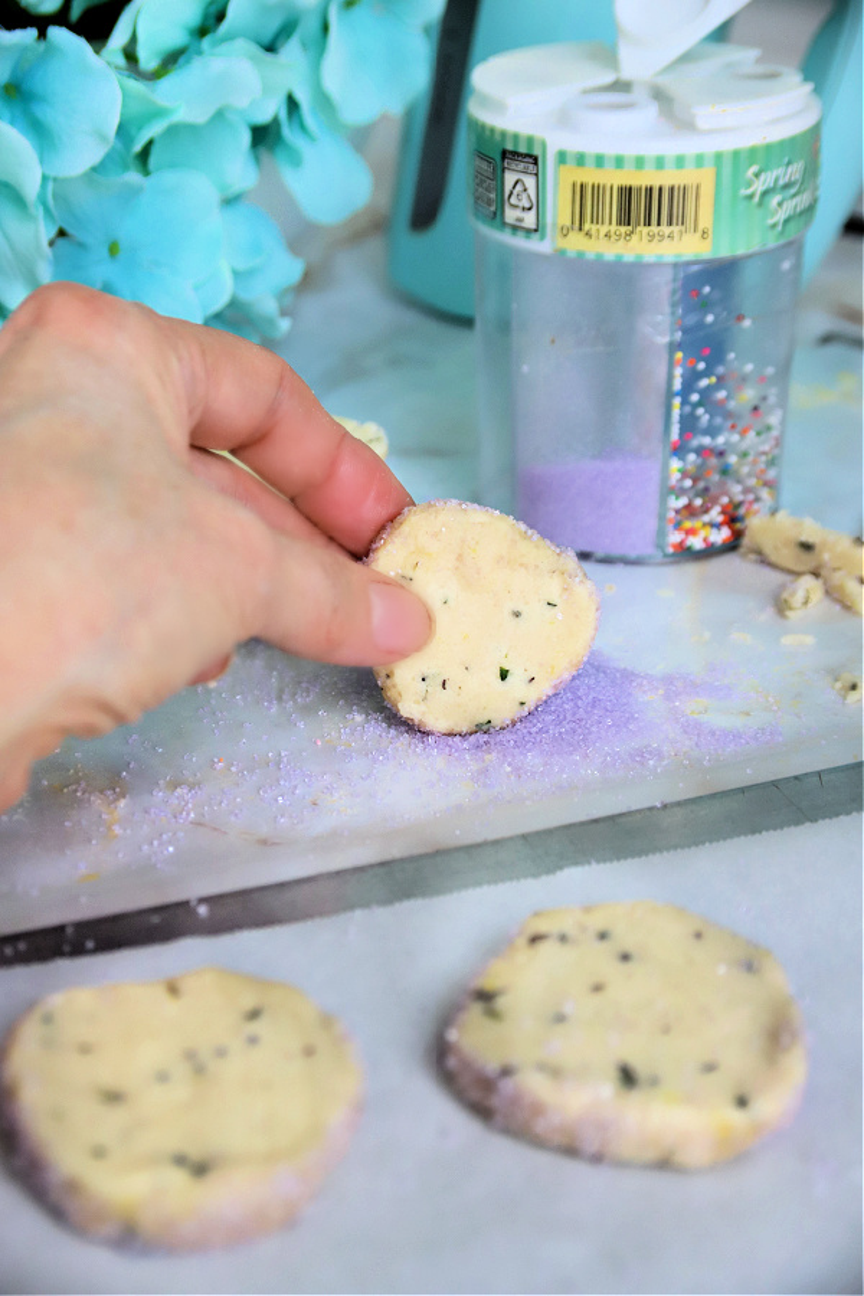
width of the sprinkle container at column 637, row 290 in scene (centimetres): 5.9
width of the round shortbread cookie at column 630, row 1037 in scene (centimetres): 5.0
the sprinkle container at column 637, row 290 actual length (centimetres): 8.9
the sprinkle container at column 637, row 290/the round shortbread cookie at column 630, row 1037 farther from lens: sprinkle container
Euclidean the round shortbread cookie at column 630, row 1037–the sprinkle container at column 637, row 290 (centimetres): 14.5
